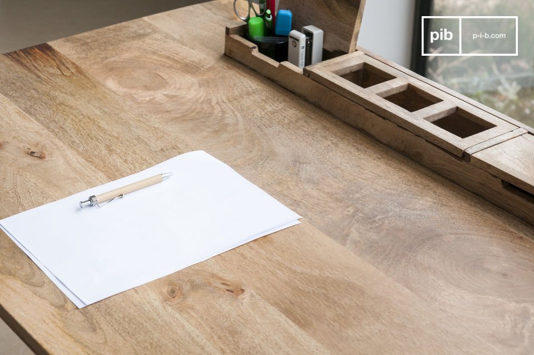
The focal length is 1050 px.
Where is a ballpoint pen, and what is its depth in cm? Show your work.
Position in the image: (123, 190)
Opposite edges: (79, 206), (172, 173)
Span in pixels = √((172 - 79)² + (206 - 173)²) = 99 px
Real span ≈ 12.4 cm
Distance from the camera = focal length × real span / span in pixels = 1050 × 12.4 / 99 = 131.5 cm
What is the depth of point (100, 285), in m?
1.194
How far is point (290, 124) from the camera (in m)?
1.494
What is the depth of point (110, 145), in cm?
142.9
